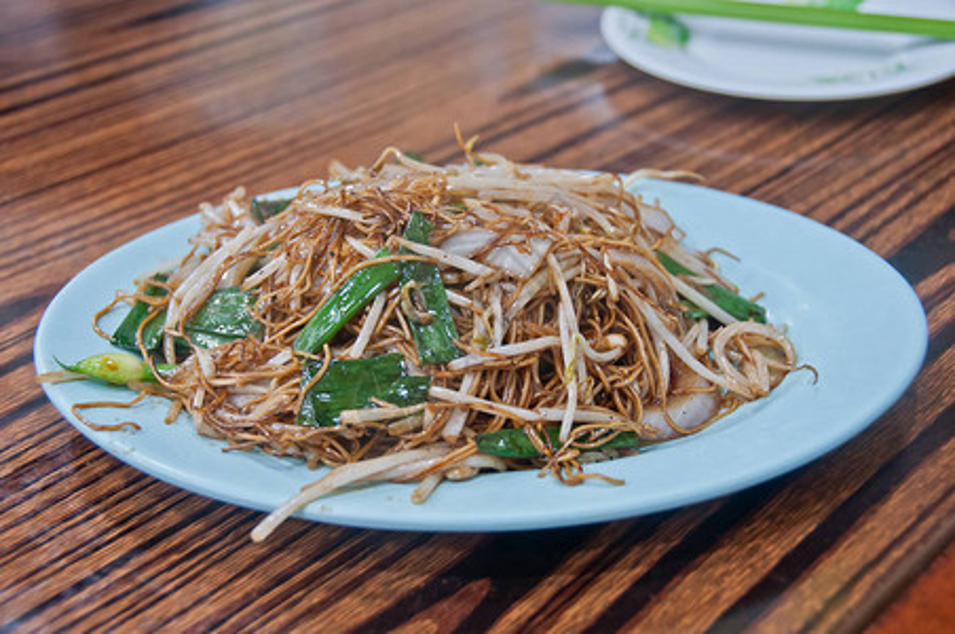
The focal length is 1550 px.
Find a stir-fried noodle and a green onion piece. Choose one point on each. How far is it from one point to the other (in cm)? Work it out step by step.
Stir-fried noodle: pixel (512, 309), depth: about 51.0 cm
Green onion piece: pixel (529, 451), depth: about 48.1 cm
Difference across the image: about 4.4 cm
Depth difference = 51.0 - 48.1 = 2.9 cm
Straight-line distance = sqrt(difference across the image^2 + depth difference^2) = sqrt(4.4^2 + 2.9^2) = 5.3 cm
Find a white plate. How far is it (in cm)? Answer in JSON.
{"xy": [662, 474], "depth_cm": 45.3}
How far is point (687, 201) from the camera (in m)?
0.615
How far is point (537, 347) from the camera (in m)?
0.502
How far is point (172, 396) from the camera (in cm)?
51.8
